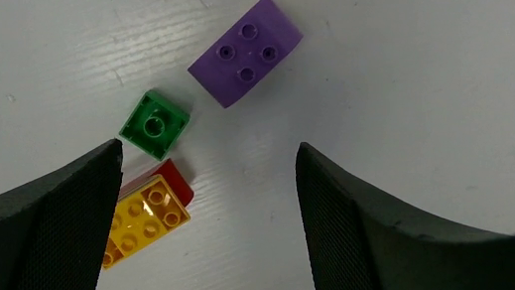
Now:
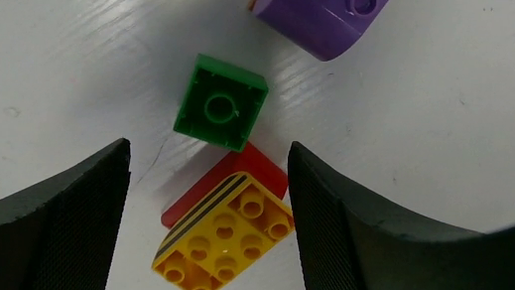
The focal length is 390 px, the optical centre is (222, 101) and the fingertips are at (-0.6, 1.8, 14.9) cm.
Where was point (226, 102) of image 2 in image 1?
[159, 123]
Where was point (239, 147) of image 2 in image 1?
[161, 157]
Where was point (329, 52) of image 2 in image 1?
[225, 102]
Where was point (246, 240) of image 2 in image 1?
[147, 222]
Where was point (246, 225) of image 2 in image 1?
[150, 211]
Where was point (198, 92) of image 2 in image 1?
[141, 112]
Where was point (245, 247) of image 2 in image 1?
[145, 228]
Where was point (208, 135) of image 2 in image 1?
[142, 144]
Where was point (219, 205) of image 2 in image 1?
[135, 192]
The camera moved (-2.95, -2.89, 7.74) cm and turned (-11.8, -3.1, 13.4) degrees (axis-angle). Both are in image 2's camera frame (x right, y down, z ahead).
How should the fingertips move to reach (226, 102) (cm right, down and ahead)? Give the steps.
In image 1: (159, 123)
Lens distortion: small
Corrected for the turn = (159, 123) rotated by (11.8, 3.1, -13.4) degrees = (177, 55)
Parallax in x = 177 - 226 = -49 px
Pixels from centre = 177 - 222 = -45 px
Depth = (focal length * move right - pixels from centre * move ahead) / parallax = (390 * (-2.95) - (-45) * 7.74) / (-49) = (-1150.5 - (-348.3)) / (-49) = -802.2 / (-49) = 16.4 cm
Right of the camera = (x - centre x) * depth / focal length = (226 - 222) * 16.4 / 390 = 0.2 cm
Down from the camera = (y - centre y) * depth / focal length = (102 - 101) * 16.4 / 390 = 0.0 cm
Offset = (right, down, depth) - fingertips = (0.2, 0.0, 16.4) - (-0.6, 1.8, 14.9) = (0.8, -1.8, 1.5) cm
Is that point where the fingertips would close? no
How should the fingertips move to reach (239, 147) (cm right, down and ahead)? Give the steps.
In image 1: (161, 157)
Lens distortion: small
Corrected for the turn = (161, 157) rotated by (11.8, 3.1, -13.4) degrees = (188, 87)
Parallax in y = 87 - 147 = -60 px
Pixels from centre = 87 - 101 = -14 px
Depth = (focal length * move down - pixels from centre * move ahead) / parallax = (390 * (-2.89) - (-14) * 7.74) / (-60) = (-1127.1 - (-108.36)) / (-60) = -1018.74 / (-60) = 17.0 cm
Right of the camera = (x - centre x) * depth / focal length = (239 - 222) * 17.0 / 390 = 0.7 cm
Down from the camera = (y - centre y) * depth / focal length = (147 - 101) * 17.0 / 390 = 2.0 cm
Offset = (right, down, depth) - fingertips = (0.7, 2.0, 17.0) - (-0.6, 1.8, 14.9) = (1.3, 0.2, 2.1) cm
Is that point where the fingertips would close? maybe
